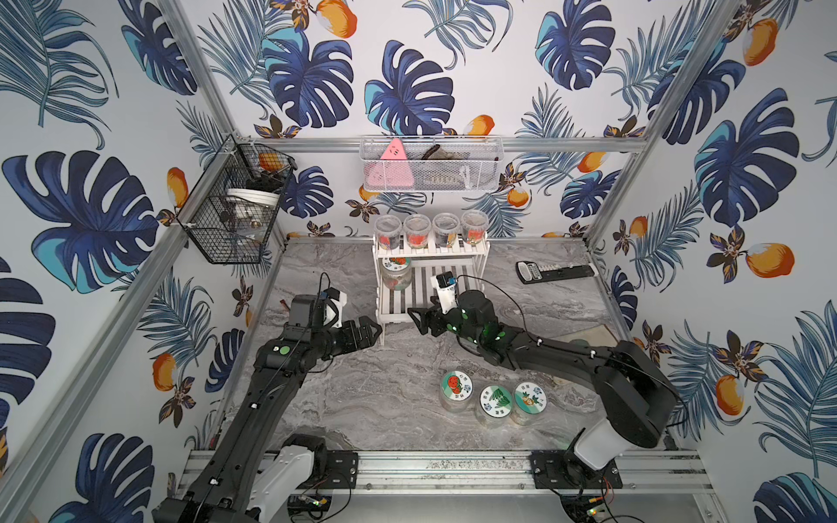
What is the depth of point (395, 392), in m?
0.880
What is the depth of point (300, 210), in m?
1.178
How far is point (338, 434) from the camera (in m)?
0.815
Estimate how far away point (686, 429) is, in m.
0.827
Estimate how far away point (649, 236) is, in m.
0.963
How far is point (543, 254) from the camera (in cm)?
120.7
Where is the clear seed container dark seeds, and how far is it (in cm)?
(447, 225), 80.1 cm
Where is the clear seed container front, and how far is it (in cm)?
(417, 228), 79.5 cm
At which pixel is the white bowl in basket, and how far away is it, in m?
(260, 197), 0.813 m
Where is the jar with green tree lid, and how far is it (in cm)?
(493, 409), 77.2 cm
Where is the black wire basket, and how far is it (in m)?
(227, 219), 0.944 m
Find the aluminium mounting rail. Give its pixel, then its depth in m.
(384, 473), 0.772 m
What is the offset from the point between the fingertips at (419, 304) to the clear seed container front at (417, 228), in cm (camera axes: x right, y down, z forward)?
-0.5, -19.0, -4.6
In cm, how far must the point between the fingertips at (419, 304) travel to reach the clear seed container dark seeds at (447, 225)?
21.2
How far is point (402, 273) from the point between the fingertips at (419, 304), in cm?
10.1
